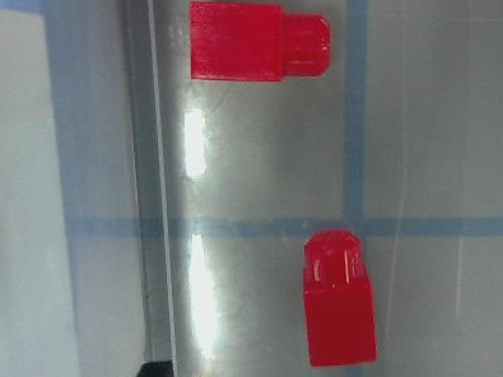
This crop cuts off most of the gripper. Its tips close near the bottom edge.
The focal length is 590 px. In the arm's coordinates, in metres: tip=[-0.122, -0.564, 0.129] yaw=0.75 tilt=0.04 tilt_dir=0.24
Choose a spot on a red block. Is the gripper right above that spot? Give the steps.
Red block: at (340, 315)
Where the gripper would land: (327, 258)
Gap right in the picture ≈ 0.004 m
Gap up in the picture ≈ -0.025 m
Picture right, in the arm's axes = (cos(yaw), sin(yaw)) = (cos(0.75), sin(0.75)) = (0.732, 0.682)
Picture up, in the arm's axes = (-sin(yaw), cos(yaw)) = (-0.682, 0.732)
Move = gap right × picture right + gap up × picture up = 0.004 × (0.732, 0.682) + (-0.025) × (-0.682, 0.732) = (0.020, -0.016) m
New position = tip + move = (-0.122, -0.564) + (0.020, -0.016) = (-0.102, -0.580) m
Length of the move = √(0.020² + (-0.016)²) = 0.026 m
Lined up (within 0.02 m)? 0.026 ≥ 0.02, so no
